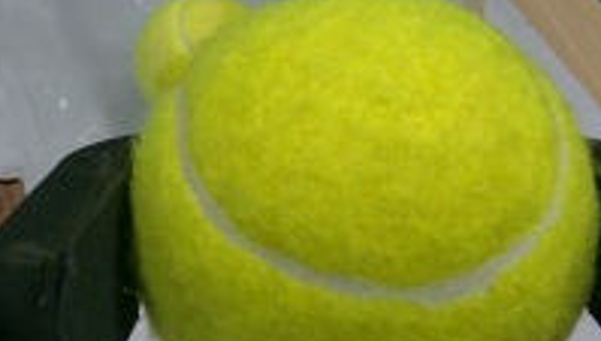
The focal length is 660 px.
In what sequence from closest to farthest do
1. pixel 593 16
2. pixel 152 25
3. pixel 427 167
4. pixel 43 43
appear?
pixel 427 167 → pixel 152 25 → pixel 43 43 → pixel 593 16

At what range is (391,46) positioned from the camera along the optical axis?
62mm

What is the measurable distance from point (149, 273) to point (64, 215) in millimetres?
11

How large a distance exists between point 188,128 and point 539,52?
386 mm

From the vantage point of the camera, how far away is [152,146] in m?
0.071

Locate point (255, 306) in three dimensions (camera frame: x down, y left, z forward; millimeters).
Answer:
(12, 4, 60)

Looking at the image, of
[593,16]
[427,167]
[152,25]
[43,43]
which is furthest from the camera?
[593,16]

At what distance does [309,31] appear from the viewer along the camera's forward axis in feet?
0.213

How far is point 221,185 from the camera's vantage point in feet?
0.201

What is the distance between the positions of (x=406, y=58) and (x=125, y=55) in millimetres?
313

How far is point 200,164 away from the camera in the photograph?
63 mm

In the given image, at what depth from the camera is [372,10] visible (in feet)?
0.218

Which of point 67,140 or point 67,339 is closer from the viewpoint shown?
point 67,339

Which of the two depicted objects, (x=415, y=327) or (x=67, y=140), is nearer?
(x=415, y=327)

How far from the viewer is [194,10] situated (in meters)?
0.291

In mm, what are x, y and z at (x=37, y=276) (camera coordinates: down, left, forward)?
(10, 25, 62)

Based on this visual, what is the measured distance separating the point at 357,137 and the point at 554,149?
0.020 metres

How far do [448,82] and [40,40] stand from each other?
33.2cm

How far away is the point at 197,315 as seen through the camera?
0.212 ft

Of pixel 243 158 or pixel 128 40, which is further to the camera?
pixel 128 40

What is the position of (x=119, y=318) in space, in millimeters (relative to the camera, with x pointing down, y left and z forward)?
(18, 22, 79)

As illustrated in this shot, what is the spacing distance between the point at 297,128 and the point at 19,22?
1.117 ft

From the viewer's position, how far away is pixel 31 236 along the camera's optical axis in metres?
0.067
